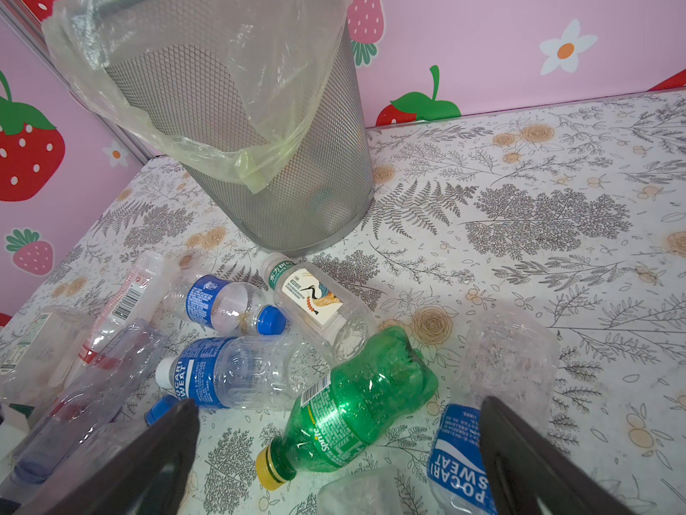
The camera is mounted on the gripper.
> Please report the distance between the lens and the green bottle at (x=377, y=374). I need it in m.
0.219
> Depth-wise, which is further back, the surface at (x=525, y=90) or the surface at (x=341, y=481)?
surface at (x=525, y=90)
> Quick one: the surface at (x=127, y=222) nearer the lens than the surface at (x=28, y=481)? Write 1 for yes and 0 for no.
0
